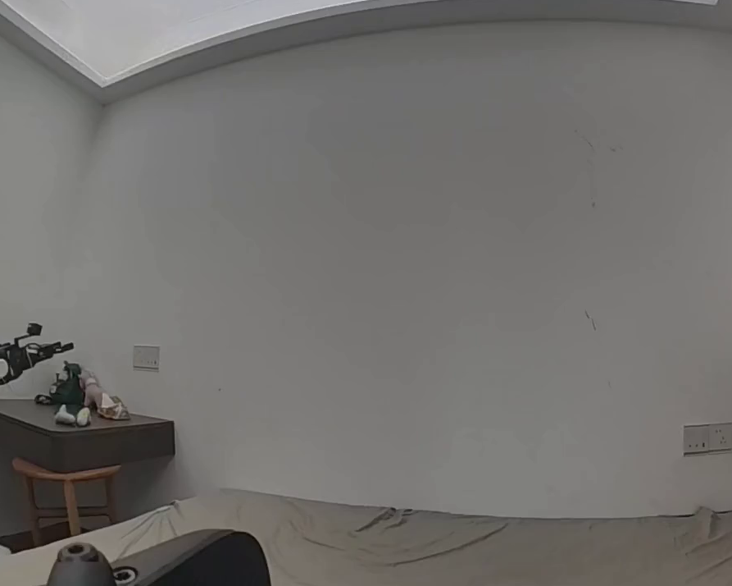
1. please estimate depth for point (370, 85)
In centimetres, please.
About 180.1 centimetres
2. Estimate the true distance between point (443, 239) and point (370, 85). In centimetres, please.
About 74.1 centimetres
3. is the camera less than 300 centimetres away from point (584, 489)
Yes
